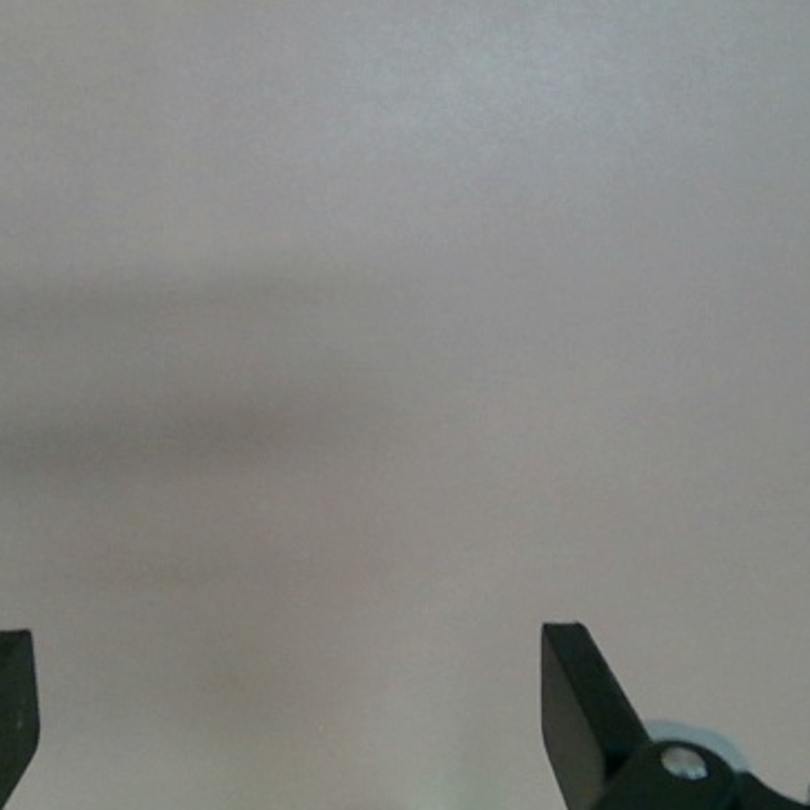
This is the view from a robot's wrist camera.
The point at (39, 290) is 0 inches above the table.
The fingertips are 18 inches off the table.
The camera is 24 inches above the table.
